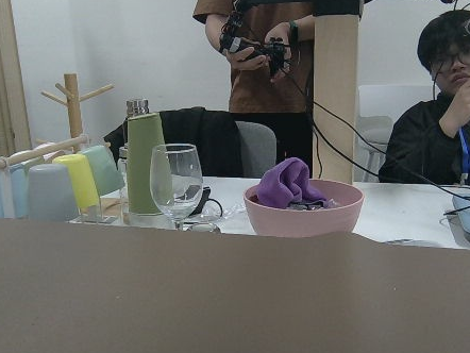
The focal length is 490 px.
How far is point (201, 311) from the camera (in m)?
0.43
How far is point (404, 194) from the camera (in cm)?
114.9
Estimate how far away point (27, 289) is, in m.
0.48
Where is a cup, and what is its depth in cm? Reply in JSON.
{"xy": [52, 202], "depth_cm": 74.8}
